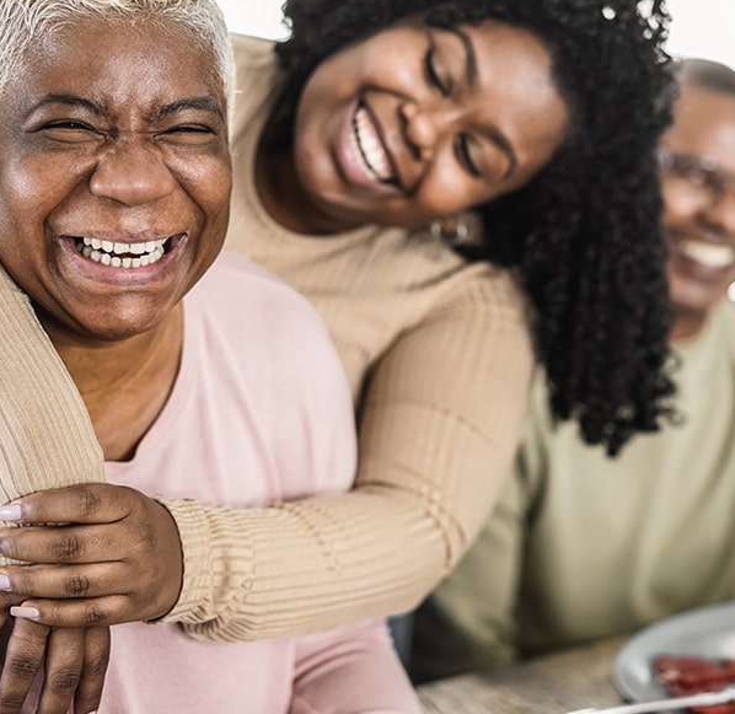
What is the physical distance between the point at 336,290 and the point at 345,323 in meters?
0.04

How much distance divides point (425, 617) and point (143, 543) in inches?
38.2

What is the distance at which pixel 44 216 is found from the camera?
82cm

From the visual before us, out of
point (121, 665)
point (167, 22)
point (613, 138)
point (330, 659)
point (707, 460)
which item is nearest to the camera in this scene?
point (167, 22)

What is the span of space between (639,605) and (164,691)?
2.93 feet

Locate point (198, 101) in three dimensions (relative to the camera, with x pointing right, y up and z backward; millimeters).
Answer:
(-114, 173, -829)

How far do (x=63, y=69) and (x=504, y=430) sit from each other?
70 centimetres

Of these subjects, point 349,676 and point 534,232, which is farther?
point 534,232

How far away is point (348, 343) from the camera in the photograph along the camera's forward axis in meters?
1.36

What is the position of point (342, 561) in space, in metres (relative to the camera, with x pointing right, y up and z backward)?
(-0.02, -0.18, -1.08)

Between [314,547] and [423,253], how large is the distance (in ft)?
1.56

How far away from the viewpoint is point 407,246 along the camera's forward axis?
1.42m

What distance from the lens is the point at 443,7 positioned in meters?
1.28

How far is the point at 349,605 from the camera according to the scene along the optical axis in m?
1.10

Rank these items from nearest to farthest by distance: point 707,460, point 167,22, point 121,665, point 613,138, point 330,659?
point 167,22 → point 121,665 → point 330,659 → point 613,138 → point 707,460

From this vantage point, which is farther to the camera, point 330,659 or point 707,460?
point 707,460

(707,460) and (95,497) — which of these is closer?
(95,497)

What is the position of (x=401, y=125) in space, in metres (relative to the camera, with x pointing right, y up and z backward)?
(0.03, 0.24, -1.26)

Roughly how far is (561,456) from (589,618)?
0.80 ft

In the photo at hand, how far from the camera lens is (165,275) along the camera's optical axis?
0.84 meters

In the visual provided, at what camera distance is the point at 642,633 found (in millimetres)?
1387

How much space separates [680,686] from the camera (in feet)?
4.19

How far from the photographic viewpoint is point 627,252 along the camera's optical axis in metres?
1.42
